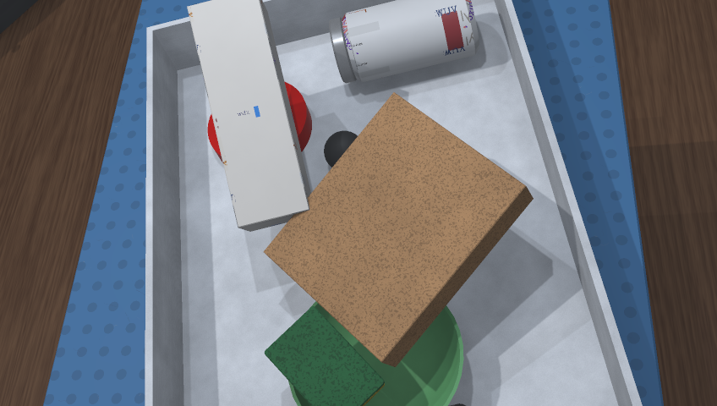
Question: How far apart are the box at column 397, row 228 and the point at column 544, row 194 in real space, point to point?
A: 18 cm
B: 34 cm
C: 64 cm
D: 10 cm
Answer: A

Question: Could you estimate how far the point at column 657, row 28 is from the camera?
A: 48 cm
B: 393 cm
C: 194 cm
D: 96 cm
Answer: C

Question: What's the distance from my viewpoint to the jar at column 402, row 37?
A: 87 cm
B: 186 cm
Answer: A

